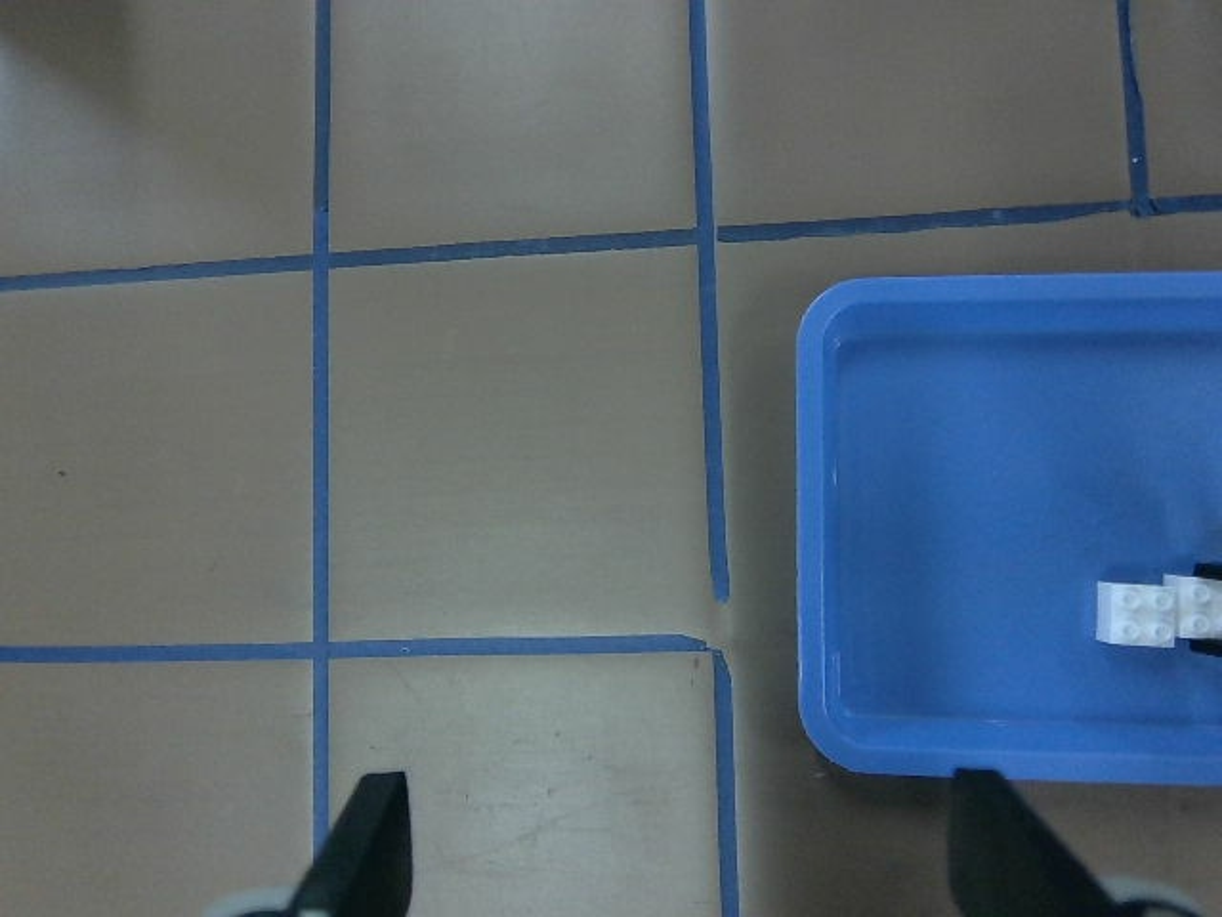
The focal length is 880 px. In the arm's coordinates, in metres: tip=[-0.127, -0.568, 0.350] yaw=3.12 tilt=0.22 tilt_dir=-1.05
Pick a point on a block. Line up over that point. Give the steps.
Block: at (1135, 610)
Going straight down, the gripper lands at: (709, 612)
Gap right in the picture: about 0.223 m
Gap up in the picture: about 0.005 m
Picture right, in the arm's axes = (cos(yaw), sin(yaw)) = (cos(3.12), sin(3.12)) = (-1.000, 0.022)
Picture up, in the arm's axes = (-sin(yaw), cos(yaw)) = (-0.022, -1.000)
Move = gap right * picture right + gap up * picture up = 0.223 * (-1.000, 0.022) + 0.005 * (-0.022, -1.000) = (-0.223, 0.000) m
New position = tip + move = (-0.127, -0.568) + (-0.223, 0.000) = (-0.350, -0.568) m
Length of the move = sqrt((-0.223)^2 + 0.000^2) = 0.223 m
Lined up before moving (within 0.02 m)? 0.223 >= 0.02, so no
